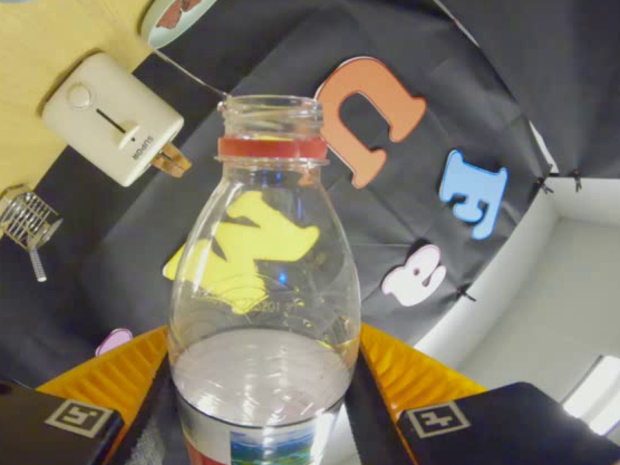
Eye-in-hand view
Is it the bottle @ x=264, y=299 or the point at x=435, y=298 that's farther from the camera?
the point at x=435, y=298
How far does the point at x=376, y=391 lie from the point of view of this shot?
9.7 centimetres
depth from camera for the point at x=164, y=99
65.3 centimetres
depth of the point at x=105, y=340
82.9 centimetres
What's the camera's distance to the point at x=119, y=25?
31.3 centimetres
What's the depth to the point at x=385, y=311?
121.0 centimetres
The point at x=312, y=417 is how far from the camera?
10.2 centimetres
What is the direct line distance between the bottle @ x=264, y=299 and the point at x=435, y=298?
132.4 centimetres
